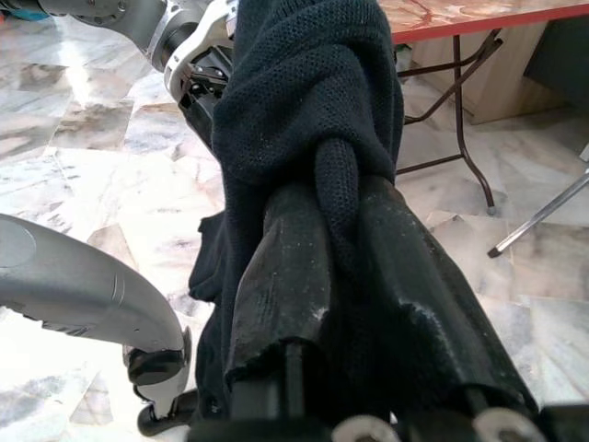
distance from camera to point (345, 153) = 7.3 centimeters
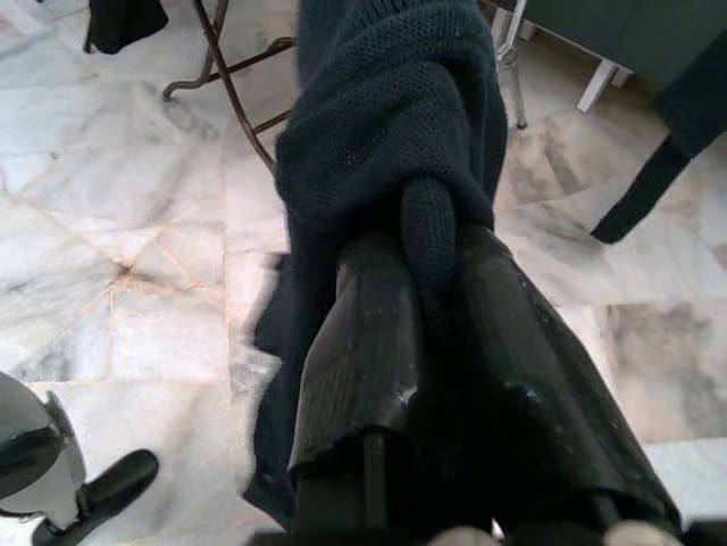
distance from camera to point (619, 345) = 93.6 centimeters
